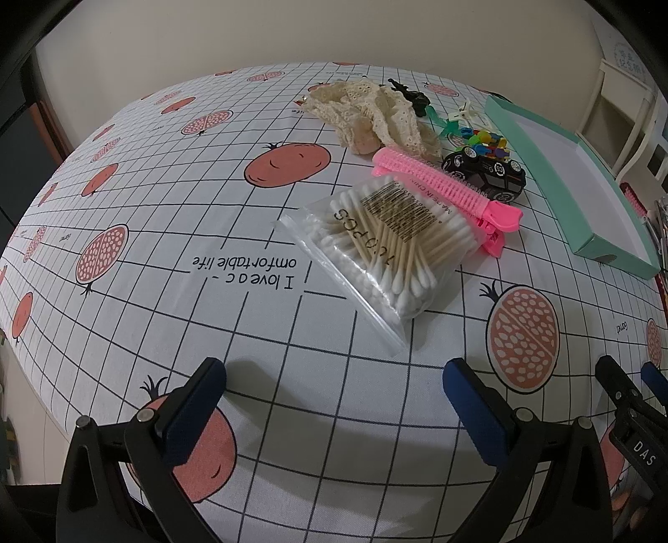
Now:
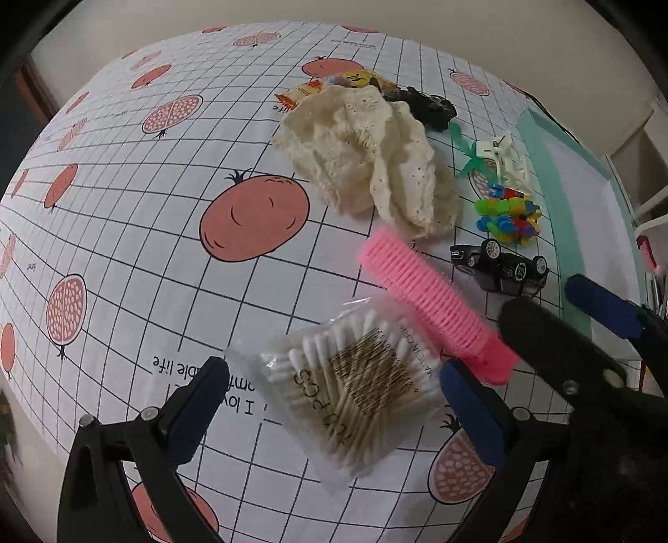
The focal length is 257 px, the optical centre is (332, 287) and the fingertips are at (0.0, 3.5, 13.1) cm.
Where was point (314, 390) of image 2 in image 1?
[352, 224]
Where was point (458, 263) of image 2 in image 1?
[449, 171]
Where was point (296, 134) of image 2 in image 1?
[318, 100]
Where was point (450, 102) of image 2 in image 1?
[423, 94]
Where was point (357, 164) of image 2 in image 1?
[362, 116]
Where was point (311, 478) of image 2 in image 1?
[359, 355]
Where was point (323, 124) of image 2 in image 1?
[334, 101]
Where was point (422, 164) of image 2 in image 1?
[405, 110]
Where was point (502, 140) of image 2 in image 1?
[465, 106]
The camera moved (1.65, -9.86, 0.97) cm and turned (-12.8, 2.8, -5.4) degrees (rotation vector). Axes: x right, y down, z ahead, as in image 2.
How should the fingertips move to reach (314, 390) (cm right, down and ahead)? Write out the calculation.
Same point in image 1: (352, 224)
Lens distortion: small
Without the rotation = (352, 224) rotated by (12.8, -2.8, 5.4) degrees = (350, 161)
Parallax in y = 161 - 390 = -229 px
Pixels from centre = 161 - 287 = -126 px
Depth = (focal length * move down - pixels from centre * move ahead) / parallax = (257 * (-9.86) - (-126) * 0.97) / (-229) = (-2534.02 - (-122.22)) / (-229) = -2411.8 / (-229) = 10.5 cm
Right of the camera ~ -0.8 cm
Down from the camera ~ 4.4 cm
Offset = (right, down, depth) - fingertips = (-0.8, 4.4, 10.5) - (0.0, 3.5, 13.1) = (-0.8, 0.9, -2.6) cm
Is that point where the fingertips would close? maybe
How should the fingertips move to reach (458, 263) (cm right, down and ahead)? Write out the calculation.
Same point in image 1: (449, 171)
Lens distortion: too large to triangulate
Estimated depth ~ 13.5 cm
Right of the camera ~ 7.3 cm
Down from the camera ~ -1.4 cm
Offset = (right, down, depth) - fingertips = (7.3, -1.4, 13.5) - (0.0, 3.5, 13.1) = (7.3, -4.9, 0.4) cm
Is that point where the fingertips would close? no
